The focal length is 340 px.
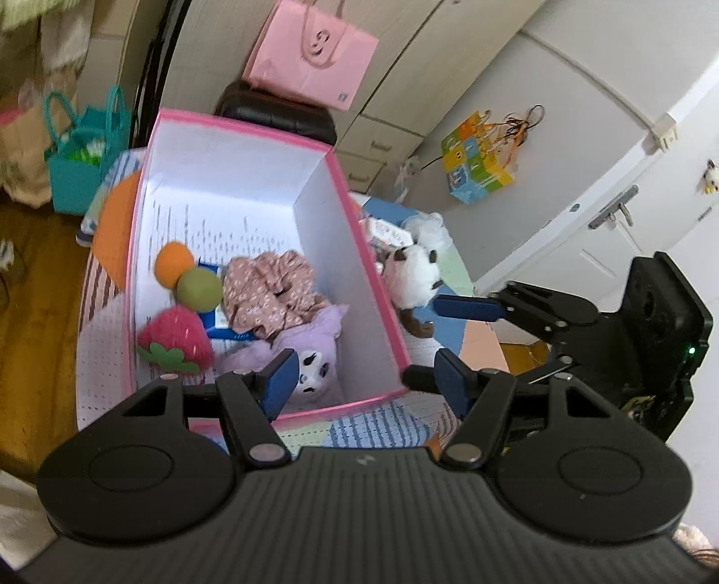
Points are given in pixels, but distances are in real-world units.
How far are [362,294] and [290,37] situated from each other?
779mm

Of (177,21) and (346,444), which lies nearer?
(346,444)

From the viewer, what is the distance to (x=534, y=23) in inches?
34.55

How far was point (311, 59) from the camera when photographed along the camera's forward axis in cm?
76.4

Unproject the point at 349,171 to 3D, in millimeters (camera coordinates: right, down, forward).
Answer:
(-56, -444, 1371)

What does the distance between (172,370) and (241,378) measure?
182 mm

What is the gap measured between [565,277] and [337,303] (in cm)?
117.8

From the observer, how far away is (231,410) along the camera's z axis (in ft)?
0.253

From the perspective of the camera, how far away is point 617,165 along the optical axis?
68.5cm

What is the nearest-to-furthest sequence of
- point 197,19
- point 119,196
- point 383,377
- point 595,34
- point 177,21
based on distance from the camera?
point 383,377
point 119,196
point 177,21
point 197,19
point 595,34

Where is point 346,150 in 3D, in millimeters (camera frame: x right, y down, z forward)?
(-63, -500, 1260)

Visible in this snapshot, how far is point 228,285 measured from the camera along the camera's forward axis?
0.284 meters

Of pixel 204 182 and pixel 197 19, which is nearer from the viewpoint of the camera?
pixel 204 182

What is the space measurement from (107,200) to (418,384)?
369 mm

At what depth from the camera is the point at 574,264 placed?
1.091 metres

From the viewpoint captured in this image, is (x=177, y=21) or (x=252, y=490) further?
(x=177, y=21)

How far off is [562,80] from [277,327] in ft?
3.718

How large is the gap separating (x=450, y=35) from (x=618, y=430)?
1226mm

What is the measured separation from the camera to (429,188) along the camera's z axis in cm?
130.7

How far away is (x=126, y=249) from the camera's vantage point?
0.913 ft

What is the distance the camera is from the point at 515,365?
1.642 metres

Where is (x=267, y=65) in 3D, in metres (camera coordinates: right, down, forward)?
(-0.248, -0.549, 0.723)

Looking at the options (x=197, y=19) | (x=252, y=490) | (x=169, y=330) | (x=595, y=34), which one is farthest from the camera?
(x=595, y=34)
